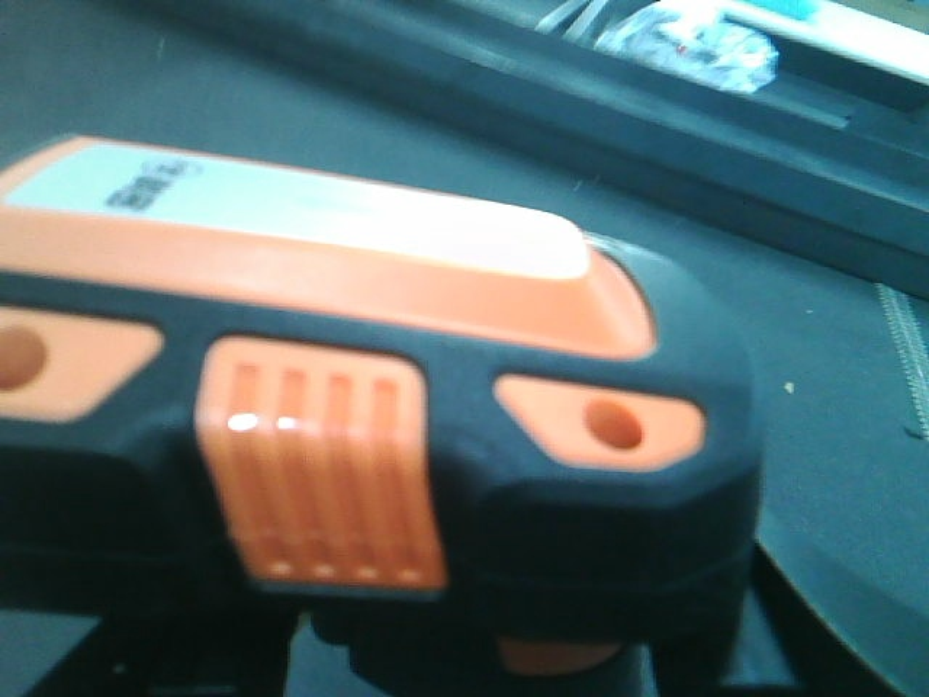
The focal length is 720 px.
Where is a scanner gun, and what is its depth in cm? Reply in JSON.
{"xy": [365, 408], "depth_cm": 6.0}
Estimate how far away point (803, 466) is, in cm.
44.7
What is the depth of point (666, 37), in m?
1.246
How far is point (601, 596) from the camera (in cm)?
6.4
